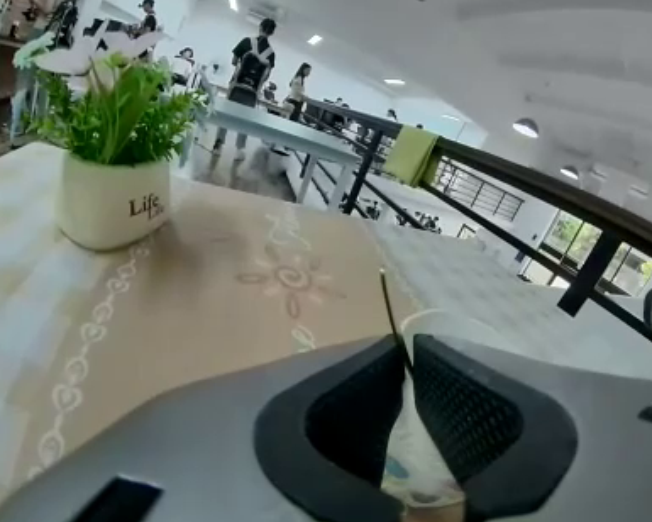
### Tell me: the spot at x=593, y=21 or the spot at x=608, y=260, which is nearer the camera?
the spot at x=608, y=260

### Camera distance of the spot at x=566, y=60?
140.2 cm

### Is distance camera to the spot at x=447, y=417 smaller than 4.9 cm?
no

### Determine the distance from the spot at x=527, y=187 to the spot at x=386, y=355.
70.1 cm

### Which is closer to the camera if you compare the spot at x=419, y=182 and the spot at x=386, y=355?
the spot at x=386, y=355

